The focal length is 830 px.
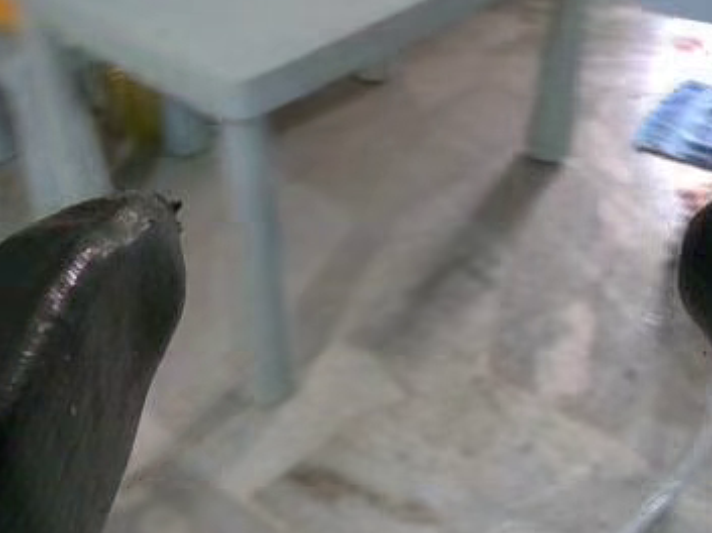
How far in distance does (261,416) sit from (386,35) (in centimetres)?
49.0

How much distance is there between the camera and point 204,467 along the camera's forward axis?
0.991 meters

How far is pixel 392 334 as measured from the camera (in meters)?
1.139

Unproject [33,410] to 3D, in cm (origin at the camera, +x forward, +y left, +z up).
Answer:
(6.6, 2.5, -1.1)

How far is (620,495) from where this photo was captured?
0.972 metres

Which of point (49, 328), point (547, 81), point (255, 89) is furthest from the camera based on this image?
point (547, 81)

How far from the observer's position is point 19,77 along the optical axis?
1.138 m

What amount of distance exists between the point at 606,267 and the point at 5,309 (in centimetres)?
123.6

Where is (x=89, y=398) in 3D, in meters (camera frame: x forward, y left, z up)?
(0.077, 0.024, -0.012)

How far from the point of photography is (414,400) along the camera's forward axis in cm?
106.3

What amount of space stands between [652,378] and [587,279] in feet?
0.619

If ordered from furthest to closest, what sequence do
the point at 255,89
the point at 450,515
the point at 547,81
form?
the point at 547,81, the point at 450,515, the point at 255,89

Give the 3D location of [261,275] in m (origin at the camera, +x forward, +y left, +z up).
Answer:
(0.911, 0.103, -0.009)

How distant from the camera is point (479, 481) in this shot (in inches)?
38.74

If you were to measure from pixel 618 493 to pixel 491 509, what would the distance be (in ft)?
0.502

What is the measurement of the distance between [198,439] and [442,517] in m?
0.303

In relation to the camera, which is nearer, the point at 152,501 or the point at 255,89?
the point at 255,89

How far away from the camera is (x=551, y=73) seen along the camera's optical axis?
4.352 feet

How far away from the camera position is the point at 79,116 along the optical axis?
44.54 inches

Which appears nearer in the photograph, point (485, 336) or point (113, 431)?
point (113, 431)

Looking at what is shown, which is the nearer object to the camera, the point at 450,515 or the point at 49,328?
the point at 49,328

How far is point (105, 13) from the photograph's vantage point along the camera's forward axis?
87.2 centimetres

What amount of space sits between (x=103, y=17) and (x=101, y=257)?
866 mm
